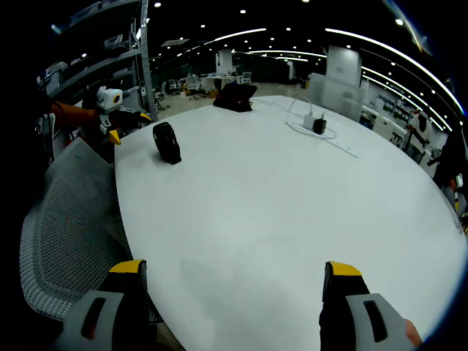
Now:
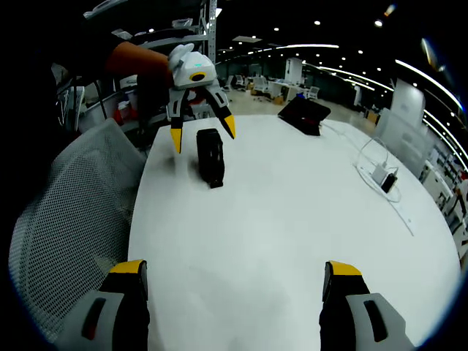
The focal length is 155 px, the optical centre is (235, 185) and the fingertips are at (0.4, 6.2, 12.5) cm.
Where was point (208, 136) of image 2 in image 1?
[161, 127]
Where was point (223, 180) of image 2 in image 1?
[181, 156]
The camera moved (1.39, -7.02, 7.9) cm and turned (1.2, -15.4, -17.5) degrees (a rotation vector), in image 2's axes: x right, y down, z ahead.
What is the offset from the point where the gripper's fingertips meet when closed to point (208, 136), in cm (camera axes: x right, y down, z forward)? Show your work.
Same point in image 1: (161, 127)
Lens distortion: too large to triangulate
Estimated depth: about 27.3 cm
Right of the camera: about -4.9 cm
Down from the camera: about -9.1 cm
From the fingertips = (right, down, depth) - fingertips = (-4.9, -9.1, 27.3) - (0.4, 6.2, 12.5) = (-5.3, -15.3, 14.8) cm
Would the fingertips close on that exact spot? no
